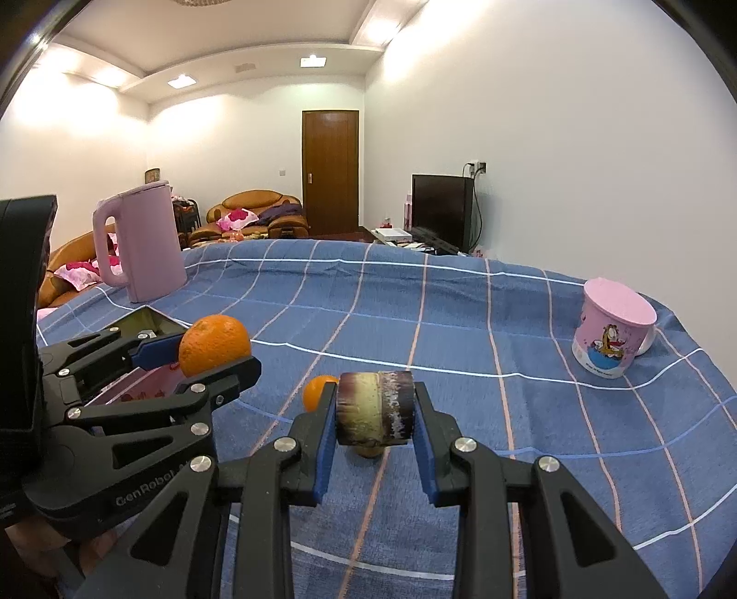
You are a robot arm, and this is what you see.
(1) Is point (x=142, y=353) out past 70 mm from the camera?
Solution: Yes.
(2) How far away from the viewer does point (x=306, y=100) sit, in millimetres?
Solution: 3286
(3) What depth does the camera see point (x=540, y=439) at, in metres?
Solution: 0.173
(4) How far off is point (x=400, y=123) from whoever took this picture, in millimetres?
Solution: 2416
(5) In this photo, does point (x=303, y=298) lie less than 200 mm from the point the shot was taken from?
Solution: No.
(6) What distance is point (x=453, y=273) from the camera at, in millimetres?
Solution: 367
